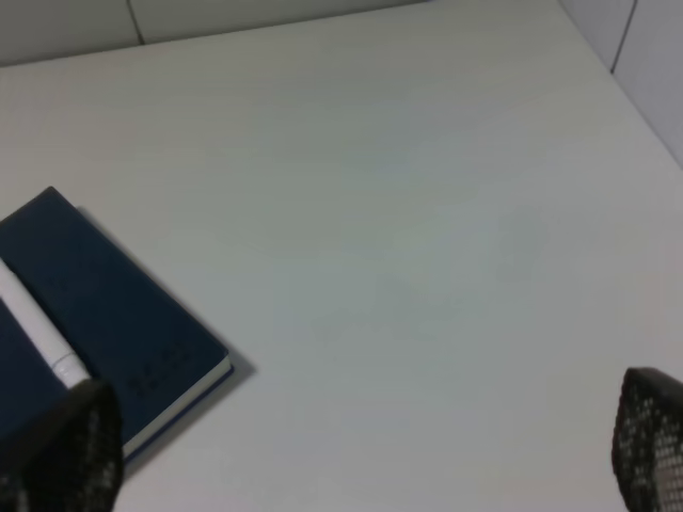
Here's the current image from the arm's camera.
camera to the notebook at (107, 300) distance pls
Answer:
43.6 cm or so.
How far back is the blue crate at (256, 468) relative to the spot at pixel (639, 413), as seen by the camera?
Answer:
No blue crate in view, so I can't say.
